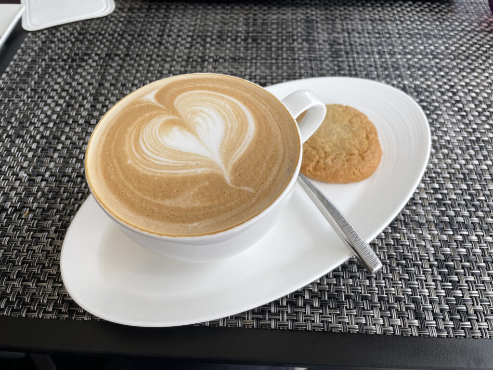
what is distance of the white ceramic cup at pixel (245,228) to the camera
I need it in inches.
9.6
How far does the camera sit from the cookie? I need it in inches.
12.6
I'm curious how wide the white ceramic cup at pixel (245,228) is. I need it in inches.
3.9
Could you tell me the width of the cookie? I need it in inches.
1.9
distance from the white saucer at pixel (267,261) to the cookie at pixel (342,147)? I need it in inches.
3.4
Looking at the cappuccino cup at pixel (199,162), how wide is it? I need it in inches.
3.7
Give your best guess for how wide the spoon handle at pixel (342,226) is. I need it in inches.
0.3
